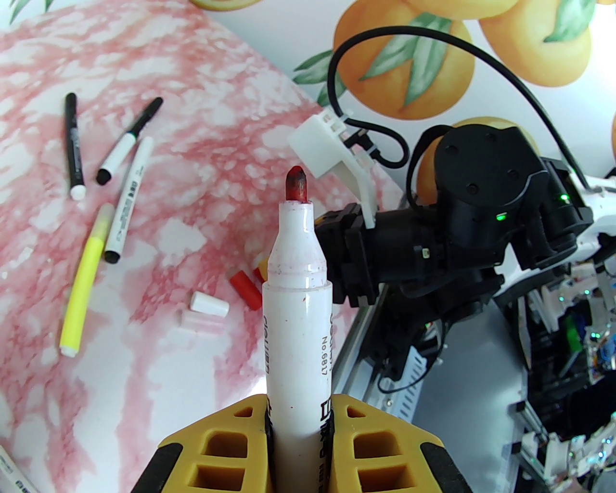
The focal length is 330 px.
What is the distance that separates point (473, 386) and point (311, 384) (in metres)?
0.536

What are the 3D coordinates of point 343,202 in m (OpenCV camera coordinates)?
(0.064, -0.065, 0.468)

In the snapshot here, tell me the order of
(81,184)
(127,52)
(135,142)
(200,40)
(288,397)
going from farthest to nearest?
(200,40) > (127,52) > (135,142) > (81,184) > (288,397)

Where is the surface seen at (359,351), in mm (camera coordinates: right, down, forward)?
(69, 118, 356)

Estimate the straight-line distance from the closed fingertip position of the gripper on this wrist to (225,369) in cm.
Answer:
18.3

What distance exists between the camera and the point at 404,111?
555 millimetres

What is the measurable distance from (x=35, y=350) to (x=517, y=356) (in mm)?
912

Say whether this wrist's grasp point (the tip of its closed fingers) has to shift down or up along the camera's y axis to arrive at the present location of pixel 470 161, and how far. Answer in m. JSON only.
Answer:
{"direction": "up", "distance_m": 0.093}

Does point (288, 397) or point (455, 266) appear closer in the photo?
point (288, 397)

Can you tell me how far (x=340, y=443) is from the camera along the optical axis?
0.210ft

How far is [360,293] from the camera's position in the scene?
9.31 inches

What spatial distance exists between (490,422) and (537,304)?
29.81 inches

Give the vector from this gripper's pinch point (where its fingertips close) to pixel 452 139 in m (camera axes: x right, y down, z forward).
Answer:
(0.091, -0.107, 0.069)

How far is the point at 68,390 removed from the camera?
0.556ft

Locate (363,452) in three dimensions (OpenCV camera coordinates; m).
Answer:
(0.017, 0.054, 0.071)

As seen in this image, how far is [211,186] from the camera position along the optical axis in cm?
33.8

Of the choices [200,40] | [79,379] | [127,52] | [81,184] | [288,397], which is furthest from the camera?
[200,40]

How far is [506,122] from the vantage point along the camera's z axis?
0.470 metres

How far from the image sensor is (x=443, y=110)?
51.9cm

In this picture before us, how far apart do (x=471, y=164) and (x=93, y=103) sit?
0.376 m

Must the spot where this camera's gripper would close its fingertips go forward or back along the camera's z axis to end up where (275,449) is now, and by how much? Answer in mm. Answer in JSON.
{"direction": "back", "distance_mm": 21}

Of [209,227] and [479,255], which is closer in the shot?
[479,255]

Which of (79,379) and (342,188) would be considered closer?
(79,379)

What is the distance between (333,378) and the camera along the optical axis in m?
0.319

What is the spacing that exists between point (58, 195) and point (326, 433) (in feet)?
0.941

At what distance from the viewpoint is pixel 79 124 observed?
26.5cm

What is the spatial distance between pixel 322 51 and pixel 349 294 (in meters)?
0.516
